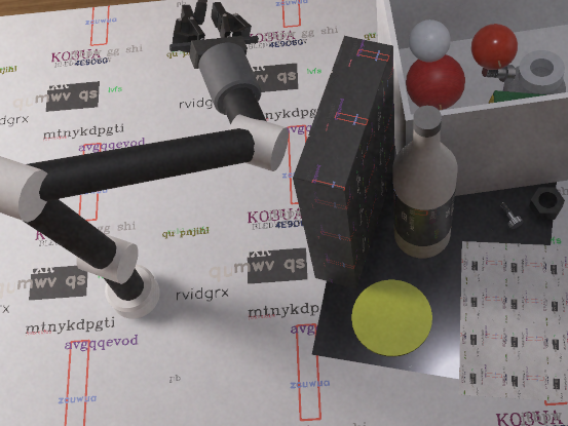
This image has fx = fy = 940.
(1) Find the depth of the spot at pixel column 225, row 242. Tell me briefly.
Solution: Roughly 1.31 meters from the viewpoint.
(2) Looking at this photo, what's the depth of the ball near column 429, row 40? Tell me briefly.
Solution: Roughly 1.25 meters.
(3) The ball near column 429, row 40 to the nut near column 550, row 195, how far? Tell me briefly.
Solution: Straight line: 0.26 meters.
(4) Looking at this photo, what's the depth of the nut near column 550, row 195? Answer in a sentence.
Solution: It's about 1.27 meters away.
